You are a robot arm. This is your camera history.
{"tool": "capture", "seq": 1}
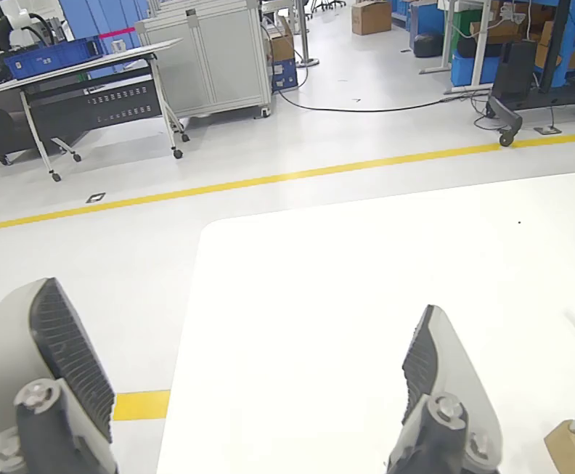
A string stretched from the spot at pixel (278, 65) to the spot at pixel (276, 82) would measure 0.15 m.
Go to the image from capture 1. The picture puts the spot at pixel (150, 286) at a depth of 1.61 m.
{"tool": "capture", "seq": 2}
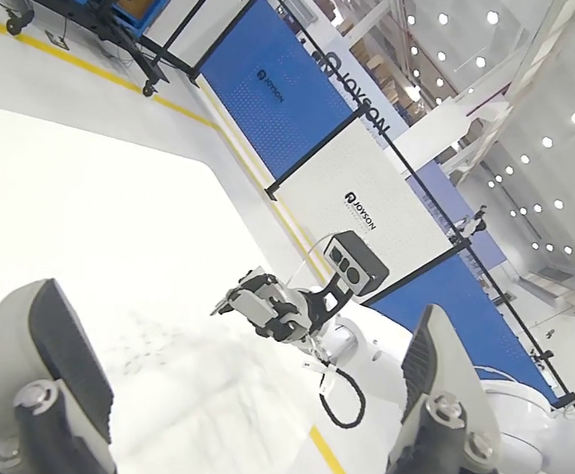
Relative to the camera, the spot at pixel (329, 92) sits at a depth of 3.26 m.
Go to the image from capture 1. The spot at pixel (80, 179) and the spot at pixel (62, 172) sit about 0.34 m from each other.
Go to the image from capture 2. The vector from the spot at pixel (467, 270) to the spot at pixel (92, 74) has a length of 3.06 m.
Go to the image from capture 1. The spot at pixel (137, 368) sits 1.23 m from the camera.
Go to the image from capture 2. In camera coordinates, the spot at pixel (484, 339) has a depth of 2.94 m.
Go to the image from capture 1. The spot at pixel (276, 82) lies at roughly 3.78 m from the camera.
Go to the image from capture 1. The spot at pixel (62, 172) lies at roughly 2.96 m from the camera.
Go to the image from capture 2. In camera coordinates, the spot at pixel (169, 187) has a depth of 0.64 m.
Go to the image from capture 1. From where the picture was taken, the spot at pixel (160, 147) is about 3.03 m away.
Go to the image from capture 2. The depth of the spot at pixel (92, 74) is 2.10 m.
